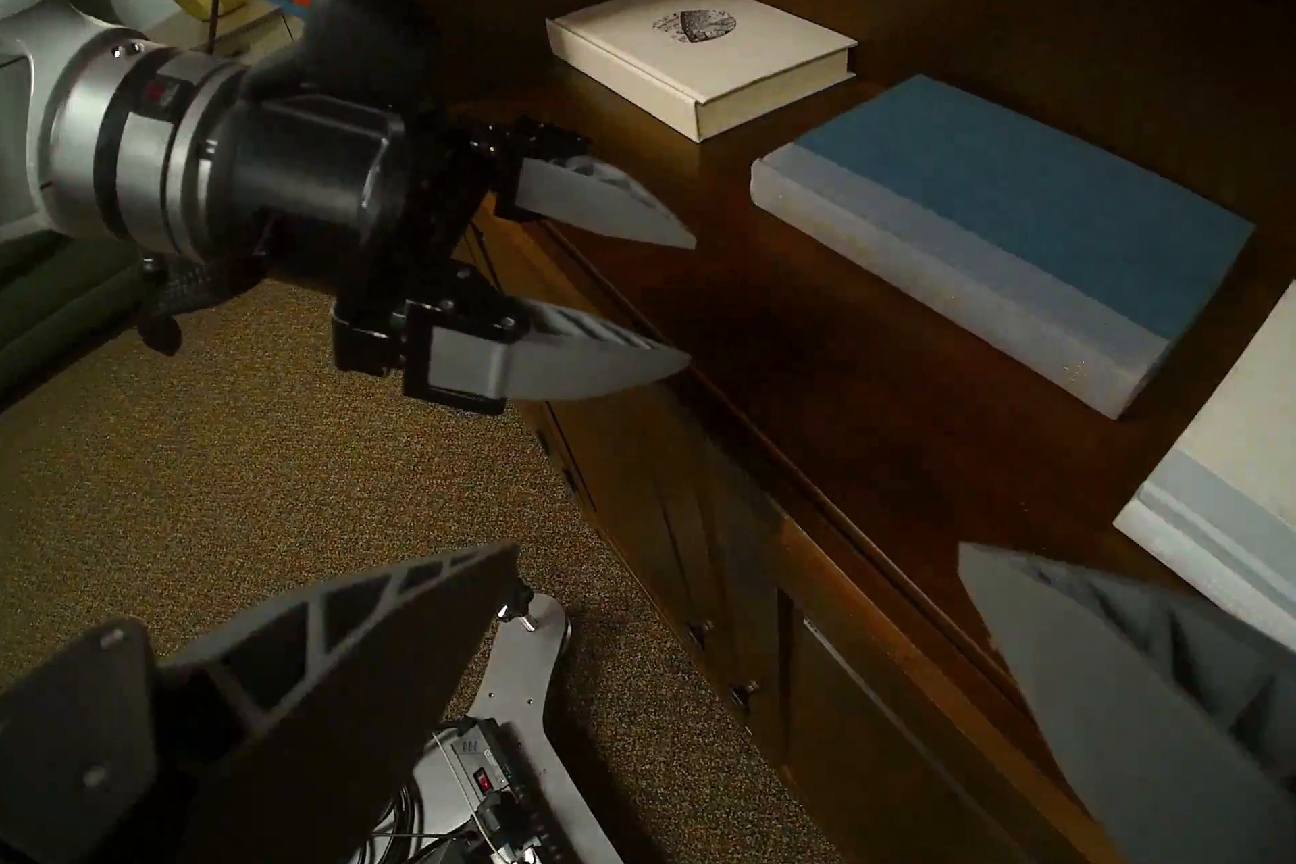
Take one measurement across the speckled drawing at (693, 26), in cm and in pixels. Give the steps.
Real size ≈ 6.9 cm
Endpoints: (654, 28), (736, 25)
Size in pixels = √((736 − 654)² + (28 − 25)²) = 82 px
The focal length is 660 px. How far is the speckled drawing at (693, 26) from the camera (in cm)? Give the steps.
Depth = focal length × real size / size in pixels = 660 × 6.9 / 82 = 55.5 cm
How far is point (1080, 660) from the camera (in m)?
0.079
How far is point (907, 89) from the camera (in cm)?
43.4
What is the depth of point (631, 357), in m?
0.214
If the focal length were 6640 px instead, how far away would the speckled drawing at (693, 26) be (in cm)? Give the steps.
Depth = focal length × real size / size in pixels = 6640 × 6.9 / 82 = 558.7 cm
